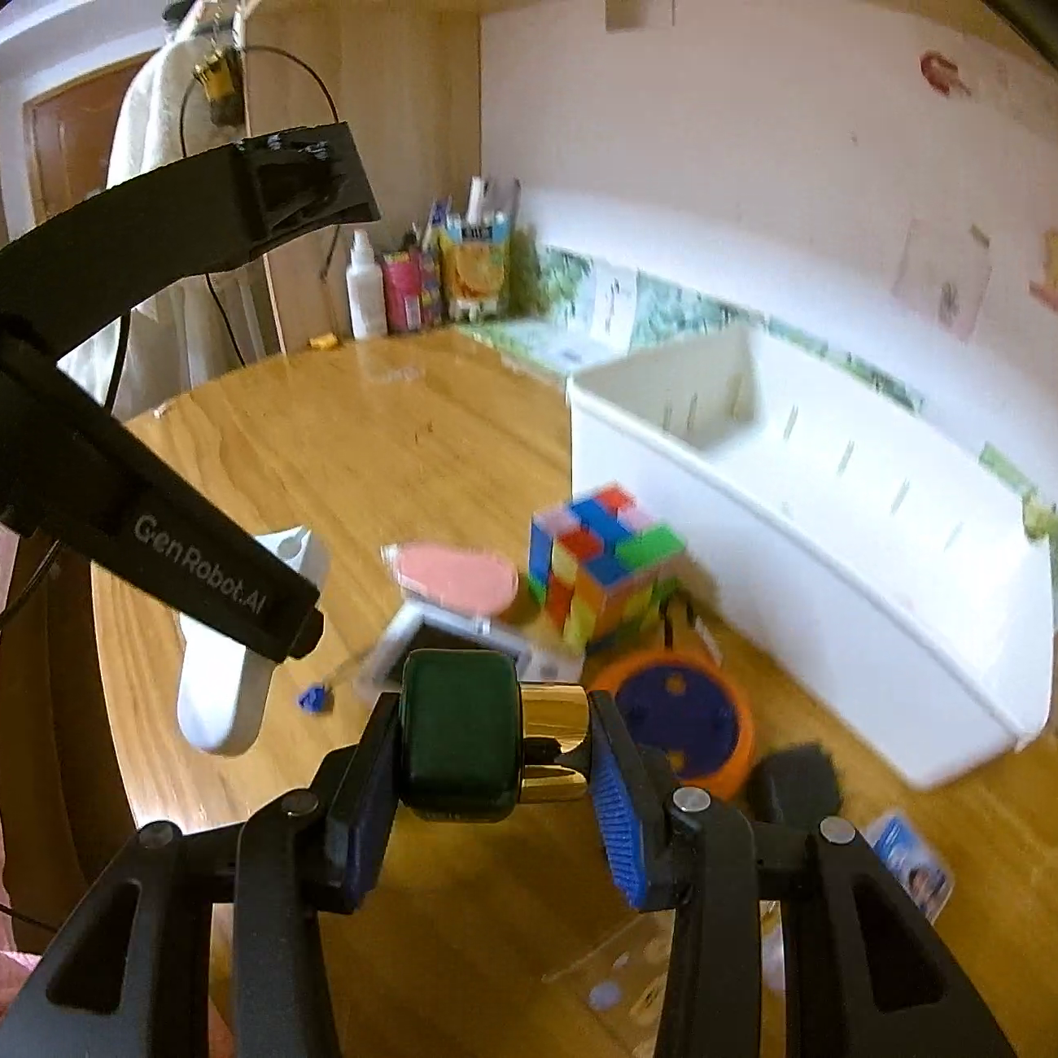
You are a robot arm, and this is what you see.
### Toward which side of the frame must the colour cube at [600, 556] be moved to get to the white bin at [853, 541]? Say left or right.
right

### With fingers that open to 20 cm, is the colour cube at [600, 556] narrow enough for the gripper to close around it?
yes

